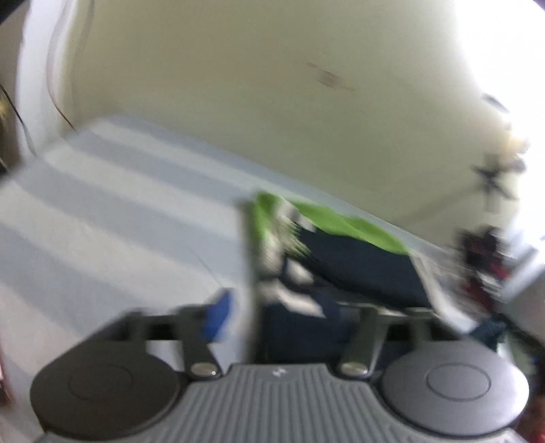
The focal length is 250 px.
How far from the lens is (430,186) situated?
1.835 feet

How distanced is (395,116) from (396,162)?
111 mm

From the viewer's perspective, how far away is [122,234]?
0.275m

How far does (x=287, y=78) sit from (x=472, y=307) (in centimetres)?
67.5

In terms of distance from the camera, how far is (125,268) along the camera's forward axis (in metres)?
0.248

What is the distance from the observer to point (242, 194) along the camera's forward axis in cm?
43.9

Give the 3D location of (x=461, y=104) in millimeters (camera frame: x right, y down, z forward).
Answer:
(413, -293, 405)

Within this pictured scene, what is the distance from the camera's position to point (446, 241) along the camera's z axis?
671 millimetres

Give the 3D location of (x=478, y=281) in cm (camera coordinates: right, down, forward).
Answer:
(47.7, 11.5, 46.0)

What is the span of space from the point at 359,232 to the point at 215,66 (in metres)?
0.447

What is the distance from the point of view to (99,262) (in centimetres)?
23.5

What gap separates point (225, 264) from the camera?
12.46 inches

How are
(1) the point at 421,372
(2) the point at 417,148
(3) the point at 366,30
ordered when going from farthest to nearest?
(2) the point at 417,148, (3) the point at 366,30, (1) the point at 421,372

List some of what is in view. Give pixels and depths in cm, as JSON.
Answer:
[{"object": "white table", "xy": [102, 211], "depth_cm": 28.0}]

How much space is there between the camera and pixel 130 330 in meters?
0.074

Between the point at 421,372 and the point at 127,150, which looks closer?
the point at 421,372

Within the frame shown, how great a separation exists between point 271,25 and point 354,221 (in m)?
0.440
